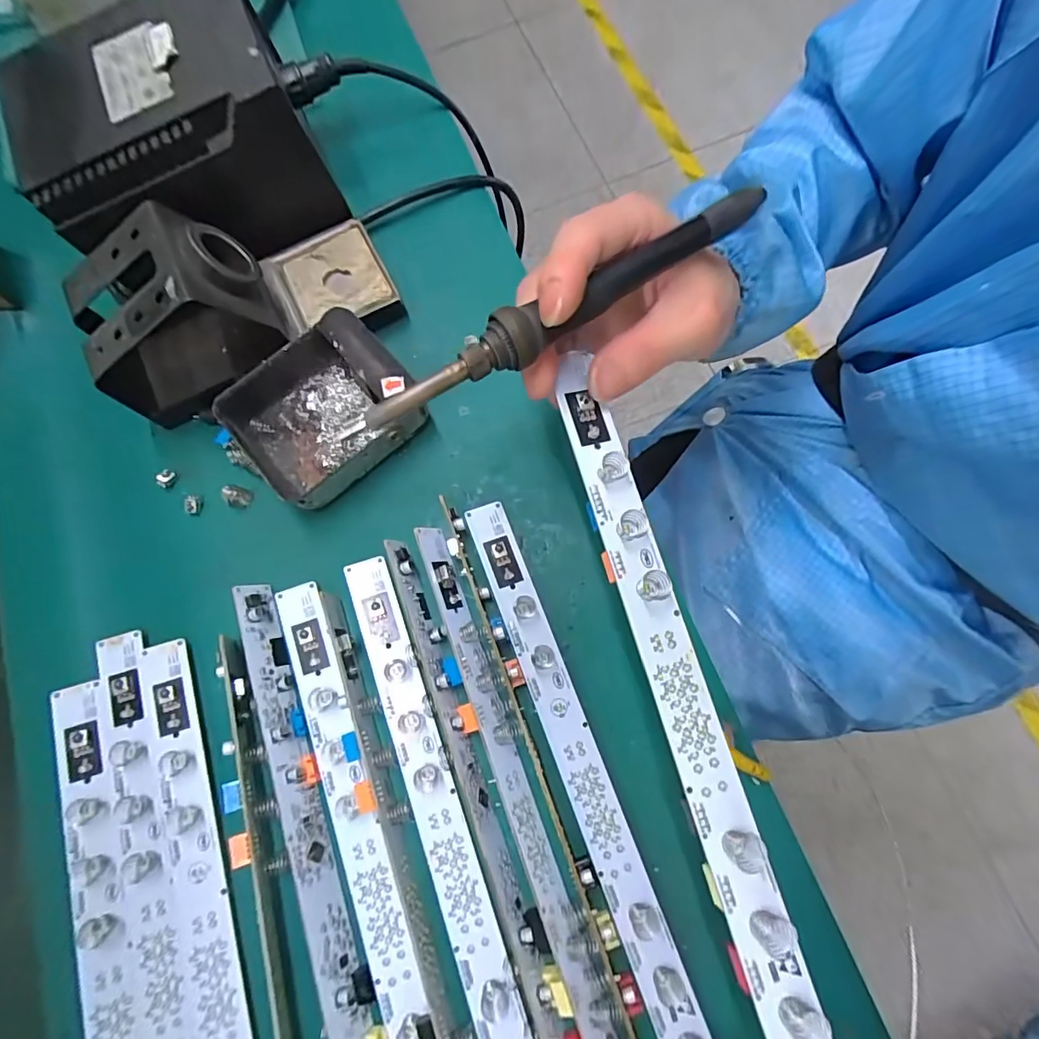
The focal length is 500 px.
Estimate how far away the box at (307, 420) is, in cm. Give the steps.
Endpoints: (255, 465), (392, 355)
Actual span ≈ 9.7 cm
Span in pixels = √((392 - 255)² + (465 - 355)²) = 176 px
Depth = focal length · actual span / span in pixels = 500 · 9.7 / 176 = 27.6 cm
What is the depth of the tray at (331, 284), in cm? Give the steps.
Endpoints: (283, 316), (387, 269)
Actual span ≈ 7.0 cm
Span in pixels = √((387 - 283)² + (316 - 269)²) = 114 px
Depth = focal length · actual span / span in pixels = 500 · 7.0 / 114 = 30.7 cm
